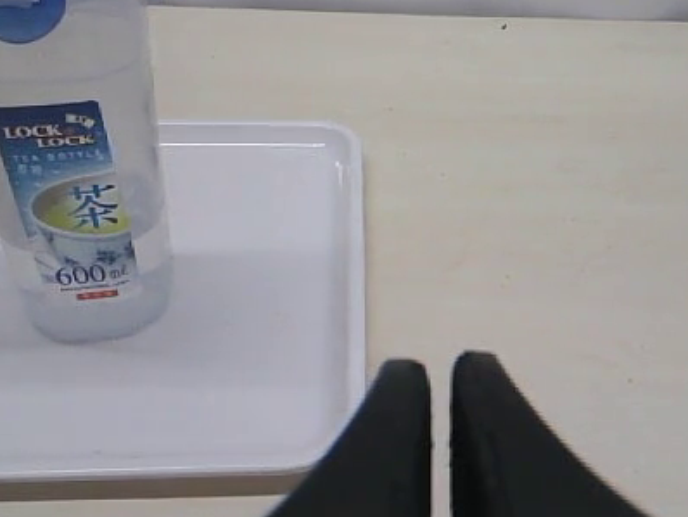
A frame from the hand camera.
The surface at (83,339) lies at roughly 39.3 cm from the camera.
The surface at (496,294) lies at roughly 42.2 cm from the camera.
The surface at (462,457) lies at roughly 10.0 cm from the camera.
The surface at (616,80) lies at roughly 60.6 cm from the camera.
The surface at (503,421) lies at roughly 9.4 cm from the camera.
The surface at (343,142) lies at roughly 51.5 cm from the camera.
